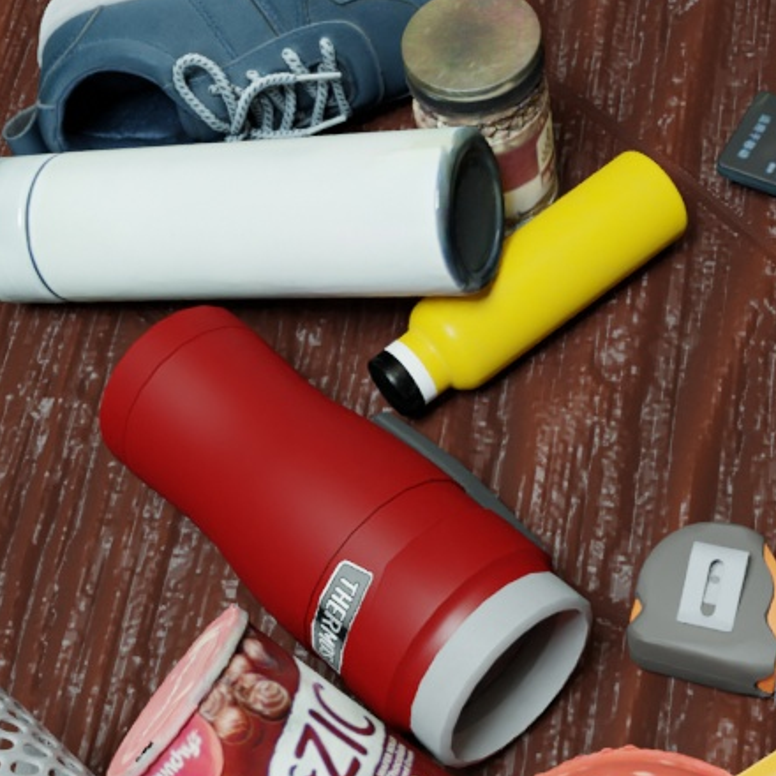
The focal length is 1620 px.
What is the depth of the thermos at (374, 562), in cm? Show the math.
Edges: (151, 326), (542, 714)
Real size across the view ≈ 21.1 cm
Size in the image = sqrt((542 - 151)^2 + (714 - 326)^2) = 551 px
Distance from the camera = focal length * real size / size in the image = 1620 * 21.1 / 551 = 62.0 cm
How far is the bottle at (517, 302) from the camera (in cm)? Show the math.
Edges: (382, 394), (671, 177)
Real size across the view ≈ 15.0 cm
Size in the image = sqrt((671 - 382)^2 + (394 - 177)^2) = 361 px
Distance from the camera = focal length * real size / size in the image = 1620 * 15.0 / 361 = 67.3 cm
